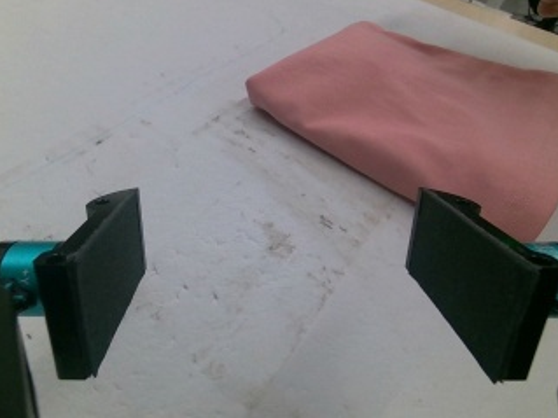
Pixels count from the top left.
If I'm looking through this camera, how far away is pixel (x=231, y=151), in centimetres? 23.2 cm
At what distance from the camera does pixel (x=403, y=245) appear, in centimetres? 20.7 cm
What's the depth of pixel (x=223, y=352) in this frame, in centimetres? 14.9 cm
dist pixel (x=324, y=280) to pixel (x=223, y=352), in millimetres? 59 mm
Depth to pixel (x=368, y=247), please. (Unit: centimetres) 20.1 cm
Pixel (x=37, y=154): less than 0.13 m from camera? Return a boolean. false
